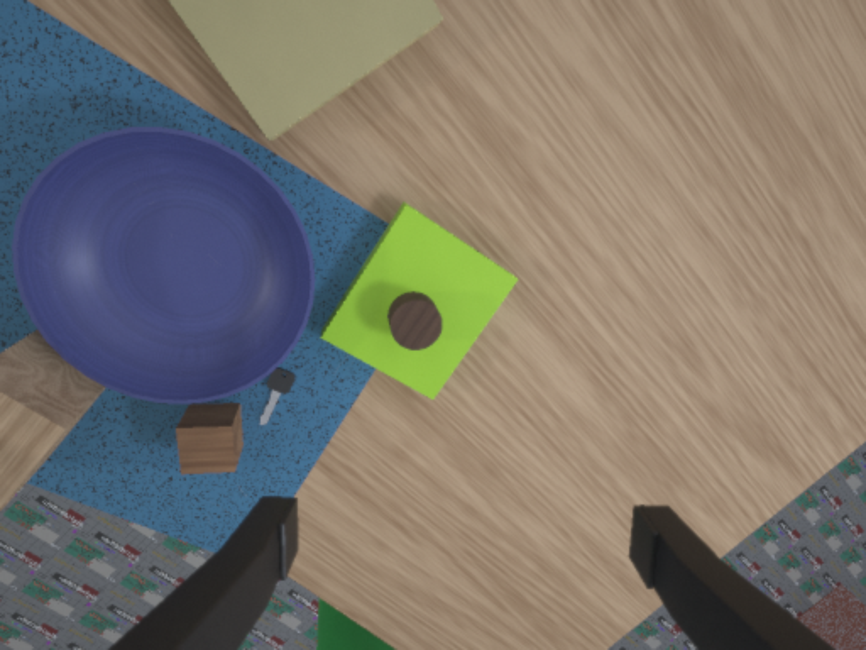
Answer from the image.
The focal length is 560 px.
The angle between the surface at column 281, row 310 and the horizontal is 45 degrees.
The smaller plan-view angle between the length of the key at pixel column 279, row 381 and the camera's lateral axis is 63 degrees.
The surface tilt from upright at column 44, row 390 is 0 degrees.
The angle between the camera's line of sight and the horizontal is 69 degrees.
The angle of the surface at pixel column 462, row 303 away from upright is 90 degrees.
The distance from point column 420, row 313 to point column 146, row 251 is 20.7 centimetres.
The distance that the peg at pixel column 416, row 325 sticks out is 2.5 centimetres.
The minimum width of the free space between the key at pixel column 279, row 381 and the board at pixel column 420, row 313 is 4.4 centimetres.
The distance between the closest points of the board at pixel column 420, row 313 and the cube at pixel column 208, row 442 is 9.2 centimetres.
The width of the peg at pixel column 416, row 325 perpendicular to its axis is 4.0 centimetres.
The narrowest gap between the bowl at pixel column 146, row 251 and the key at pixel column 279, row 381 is 3.3 centimetres.
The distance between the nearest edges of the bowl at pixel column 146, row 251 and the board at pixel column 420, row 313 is 2.8 centimetres.
